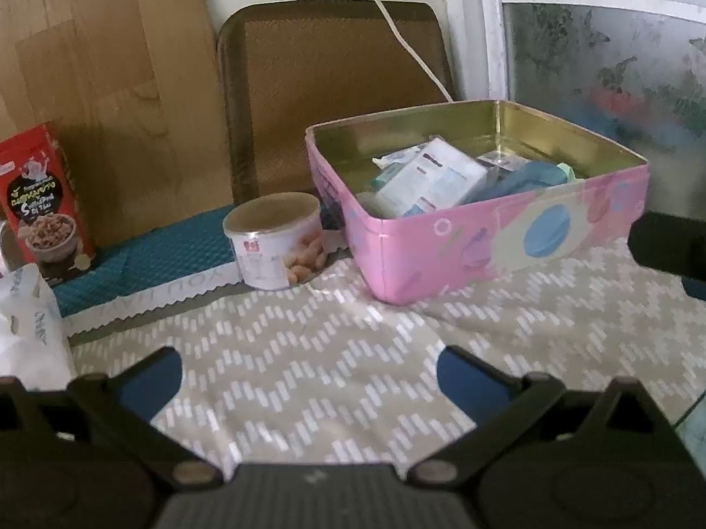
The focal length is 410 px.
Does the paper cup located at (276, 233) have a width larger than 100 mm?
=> no
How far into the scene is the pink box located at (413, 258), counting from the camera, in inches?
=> 10.5 in
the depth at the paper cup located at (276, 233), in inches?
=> 11.9 in
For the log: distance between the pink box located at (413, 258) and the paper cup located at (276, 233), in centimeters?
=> 10.3 cm
